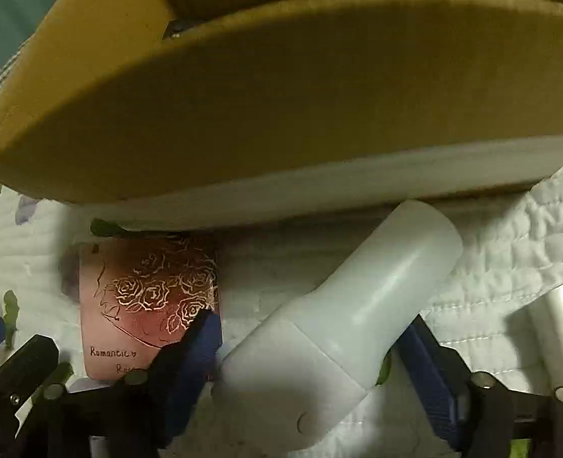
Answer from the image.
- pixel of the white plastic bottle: (345, 324)
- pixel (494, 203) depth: 118 mm.
